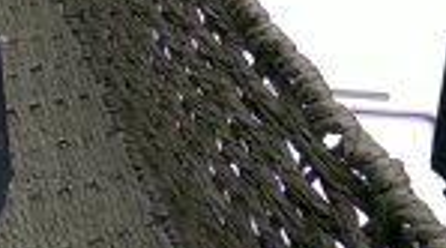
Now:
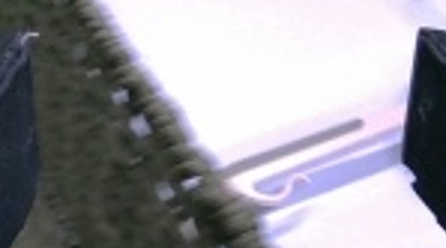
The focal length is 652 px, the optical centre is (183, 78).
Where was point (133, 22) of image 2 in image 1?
hidden
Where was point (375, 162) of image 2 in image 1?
out of view
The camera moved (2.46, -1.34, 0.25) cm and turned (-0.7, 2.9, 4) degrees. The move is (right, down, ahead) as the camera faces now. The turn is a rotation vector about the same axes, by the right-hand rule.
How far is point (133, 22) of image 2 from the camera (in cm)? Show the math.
Match in image 1: hidden, so can't triangulate
Depth ≈ 36.4 cm
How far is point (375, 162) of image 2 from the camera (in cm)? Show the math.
Match in image 1: out of view, so can't triangulate
Depth ≈ 30.9 cm
